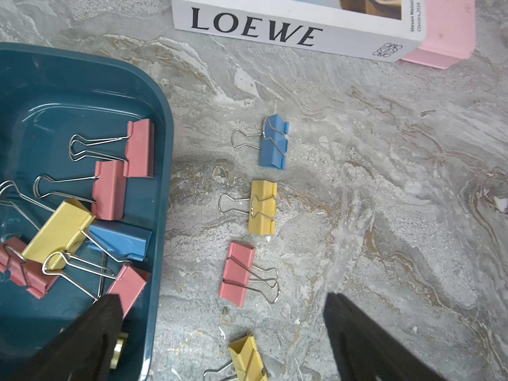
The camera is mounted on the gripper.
Operator: If a marble started at the box at pixel (354, 17) and rolled straight toward the right edge of the photo, would it cross the photo's centre line?
Robot: No.
Operator: If you widened the canvas to add room next to the pink clip at pixel (140, 130) on the side away from the yellow binder clip at pixel (261, 212), which edge would you extend, left or right?
Robot: Left.
Operator: From the camera's viewpoint, should the yellow binder clip at pixel (261, 212) be moved right or left to close the sideways gap to the pink clip at pixel (140, 130)?
Robot: Left.
Operator: Scanning the photo from top to bottom, which of the pink clip at pixel (140, 130) or the yellow binder clip at pixel (261, 212) would you reach first?
Robot: The pink clip.
